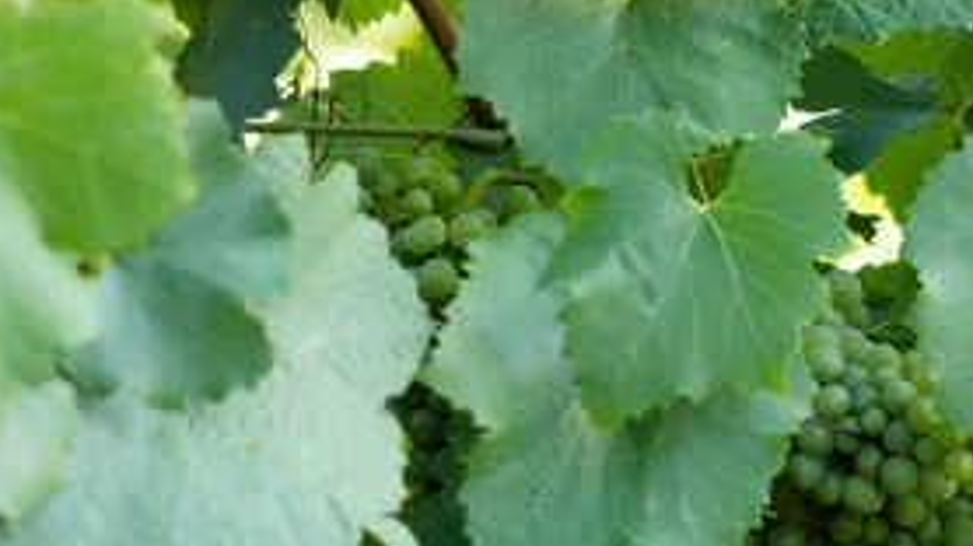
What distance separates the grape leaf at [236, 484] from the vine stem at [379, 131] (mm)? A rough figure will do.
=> 176mm.
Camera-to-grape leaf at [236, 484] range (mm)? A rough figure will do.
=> 952mm.
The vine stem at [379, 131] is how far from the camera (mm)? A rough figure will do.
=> 1087mm.
